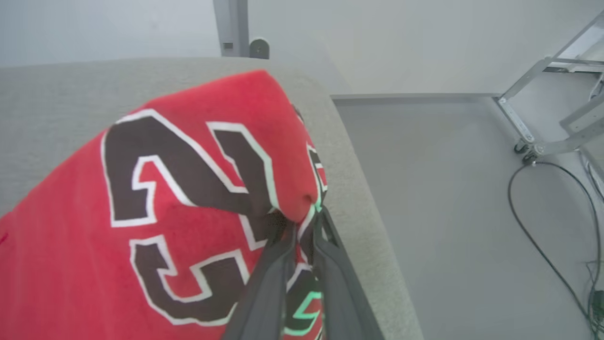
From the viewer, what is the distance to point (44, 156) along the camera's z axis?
7.49 inches

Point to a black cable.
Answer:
(534, 241)

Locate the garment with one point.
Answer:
(187, 188)

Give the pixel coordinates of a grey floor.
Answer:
(448, 188)

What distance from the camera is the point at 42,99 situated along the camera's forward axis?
22.3 cm

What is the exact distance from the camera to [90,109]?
225mm

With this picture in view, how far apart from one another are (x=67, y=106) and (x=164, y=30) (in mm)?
244

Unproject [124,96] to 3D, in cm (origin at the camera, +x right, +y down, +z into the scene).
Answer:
(-18.7, -7.8, 24.1)

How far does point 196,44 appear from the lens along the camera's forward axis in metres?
0.429

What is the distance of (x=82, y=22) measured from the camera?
342 mm

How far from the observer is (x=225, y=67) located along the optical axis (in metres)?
0.293

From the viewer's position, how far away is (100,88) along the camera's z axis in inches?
9.51

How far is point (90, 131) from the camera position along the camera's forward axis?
21.1 centimetres

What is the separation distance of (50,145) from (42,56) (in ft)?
1.037

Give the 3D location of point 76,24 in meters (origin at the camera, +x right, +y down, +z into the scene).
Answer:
(-0.351, -0.227, 0.342)

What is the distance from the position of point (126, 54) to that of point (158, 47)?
5.7cm

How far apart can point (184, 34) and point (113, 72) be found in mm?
198
